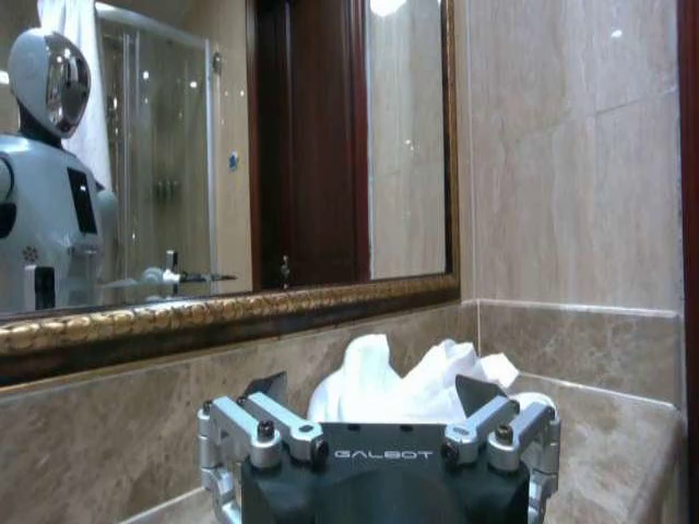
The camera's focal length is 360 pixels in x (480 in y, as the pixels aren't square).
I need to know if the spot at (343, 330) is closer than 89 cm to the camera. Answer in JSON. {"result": true}
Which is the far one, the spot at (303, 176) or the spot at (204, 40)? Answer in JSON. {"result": "spot at (204, 40)"}
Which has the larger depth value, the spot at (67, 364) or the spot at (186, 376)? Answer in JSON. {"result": "spot at (186, 376)"}
